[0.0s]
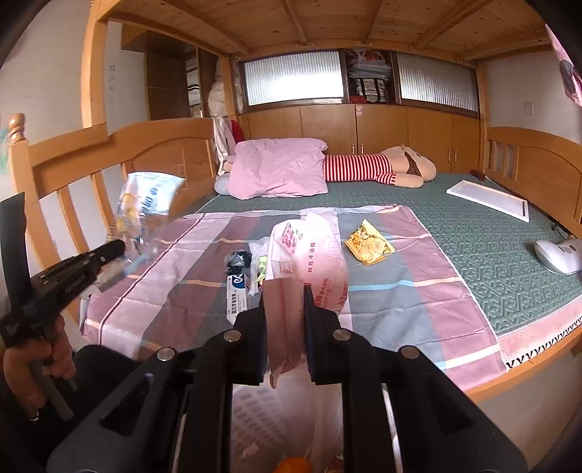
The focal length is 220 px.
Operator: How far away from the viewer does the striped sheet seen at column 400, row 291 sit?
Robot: Roughly 414 mm.
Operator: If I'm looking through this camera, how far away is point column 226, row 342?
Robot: Point column 226, row 342 sits about 72 mm away.
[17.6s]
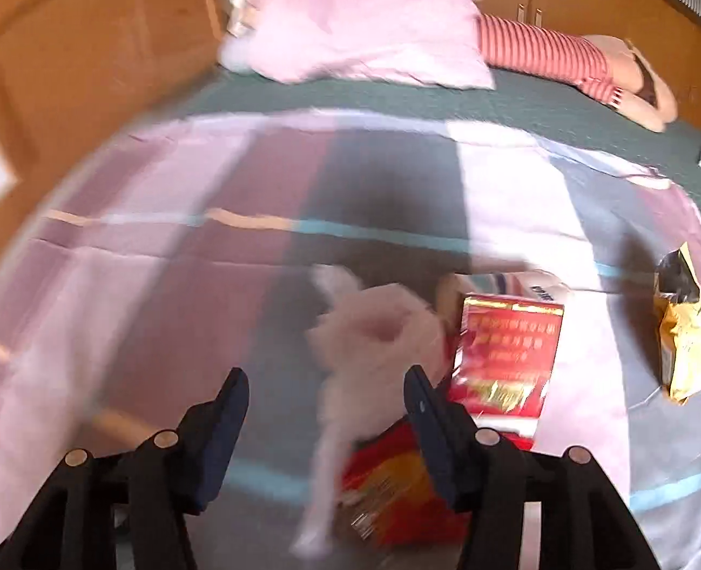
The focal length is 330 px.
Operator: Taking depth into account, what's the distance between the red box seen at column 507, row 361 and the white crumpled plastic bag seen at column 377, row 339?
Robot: Straight line: 66 mm.
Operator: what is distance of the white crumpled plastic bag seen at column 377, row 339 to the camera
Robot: Close to 149 mm.
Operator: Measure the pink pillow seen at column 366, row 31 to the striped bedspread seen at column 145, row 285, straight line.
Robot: Best guess: 589 mm.
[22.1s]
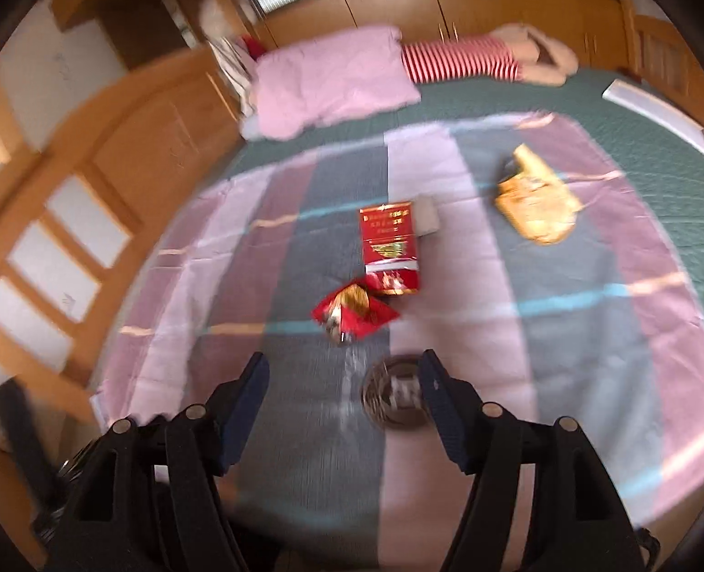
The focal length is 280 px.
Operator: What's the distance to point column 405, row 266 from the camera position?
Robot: 277 mm.
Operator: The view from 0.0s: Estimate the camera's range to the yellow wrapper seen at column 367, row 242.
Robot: 516 mm from the camera.
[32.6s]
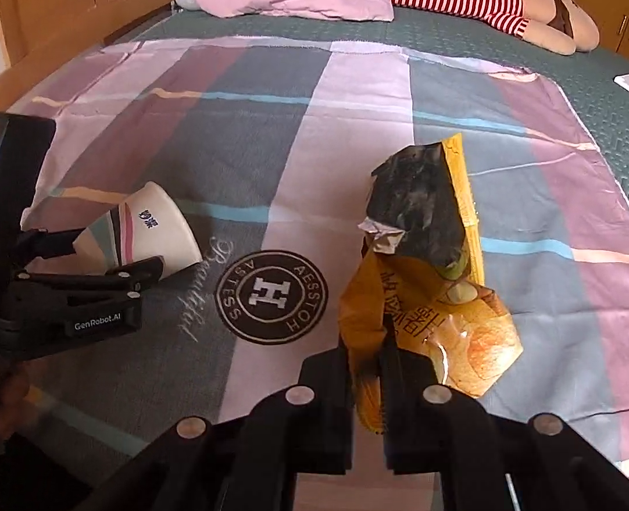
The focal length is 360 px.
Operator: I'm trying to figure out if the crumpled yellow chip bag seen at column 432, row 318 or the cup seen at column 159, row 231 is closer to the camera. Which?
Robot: It's the crumpled yellow chip bag.
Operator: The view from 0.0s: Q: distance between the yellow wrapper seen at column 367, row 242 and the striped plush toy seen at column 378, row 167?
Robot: The distance is about 784 mm.
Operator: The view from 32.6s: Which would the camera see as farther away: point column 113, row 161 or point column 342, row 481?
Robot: Point column 113, row 161 is the farther one.
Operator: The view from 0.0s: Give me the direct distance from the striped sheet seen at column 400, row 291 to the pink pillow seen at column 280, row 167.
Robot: Approximately 852 mm.
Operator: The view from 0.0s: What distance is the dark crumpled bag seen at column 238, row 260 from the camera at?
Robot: The depth is 530 mm.
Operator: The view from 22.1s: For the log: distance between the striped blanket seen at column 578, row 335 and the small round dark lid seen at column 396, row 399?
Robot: Estimated: 187 mm.
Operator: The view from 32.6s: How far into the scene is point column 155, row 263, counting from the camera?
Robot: Looks like 228 mm.
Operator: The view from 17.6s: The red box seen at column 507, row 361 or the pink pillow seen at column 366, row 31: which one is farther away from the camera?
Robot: Farther: the pink pillow
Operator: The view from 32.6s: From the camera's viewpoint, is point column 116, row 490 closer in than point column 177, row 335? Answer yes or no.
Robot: Yes
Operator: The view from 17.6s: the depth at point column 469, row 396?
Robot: That's 152 mm.
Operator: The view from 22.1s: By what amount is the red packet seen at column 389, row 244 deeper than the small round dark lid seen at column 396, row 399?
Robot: The red packet seen at column 389, row 244 is 46 mm farther back.
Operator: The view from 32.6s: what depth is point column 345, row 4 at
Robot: 656 mm, roughly.
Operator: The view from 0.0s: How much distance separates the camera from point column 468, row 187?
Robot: Roughly 975 mm.
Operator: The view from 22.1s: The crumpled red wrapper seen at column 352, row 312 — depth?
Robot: Somewhere near 267 mm.
